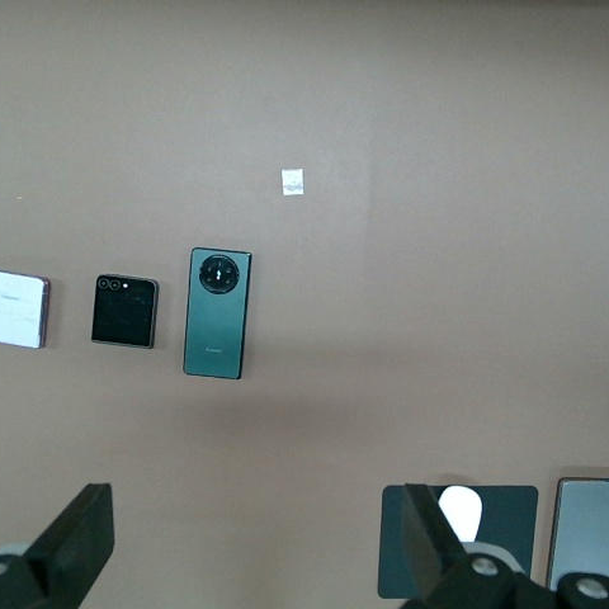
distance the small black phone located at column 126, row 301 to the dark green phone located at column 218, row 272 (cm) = 12
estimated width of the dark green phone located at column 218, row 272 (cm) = 7
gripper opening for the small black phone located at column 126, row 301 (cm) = 7
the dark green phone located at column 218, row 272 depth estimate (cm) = 58
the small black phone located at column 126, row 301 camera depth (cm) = 59
